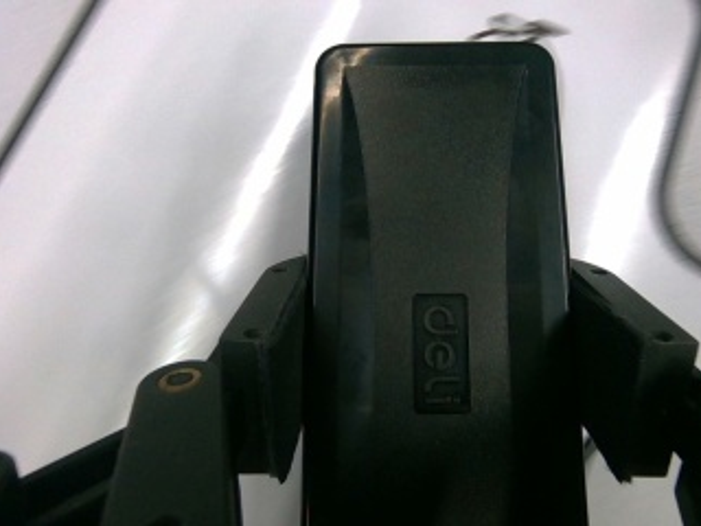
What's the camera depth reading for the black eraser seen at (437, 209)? 3.2 in.
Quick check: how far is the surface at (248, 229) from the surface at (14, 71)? 3.3 in.
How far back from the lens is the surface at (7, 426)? 4.8 in.
